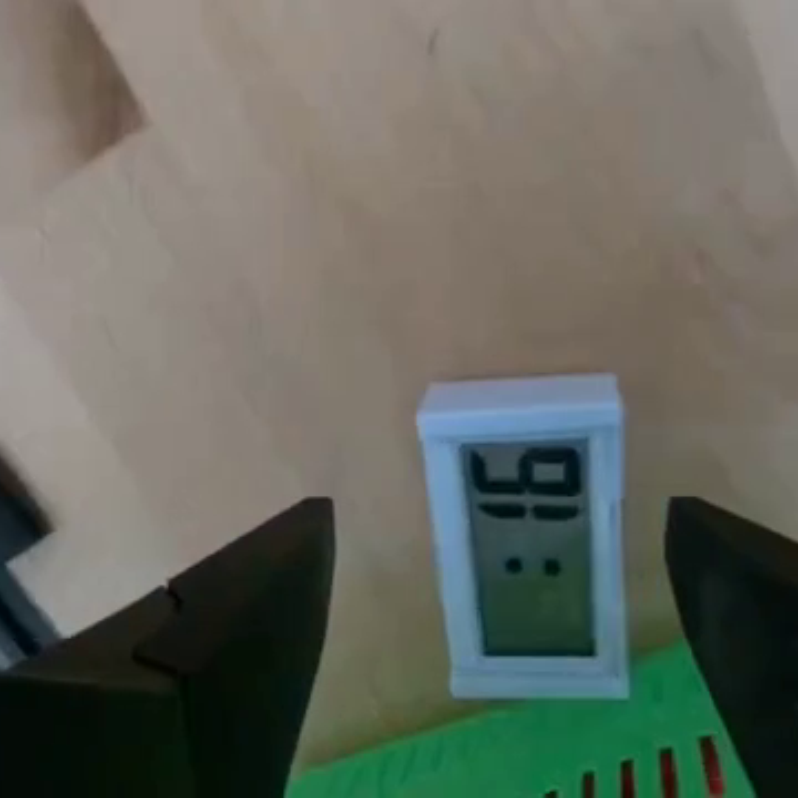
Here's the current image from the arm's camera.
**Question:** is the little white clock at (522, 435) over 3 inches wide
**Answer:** no

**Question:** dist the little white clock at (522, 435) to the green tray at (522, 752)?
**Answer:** My estimate is 2.5 inches.

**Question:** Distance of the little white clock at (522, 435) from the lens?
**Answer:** Depth: 5.0 inches.

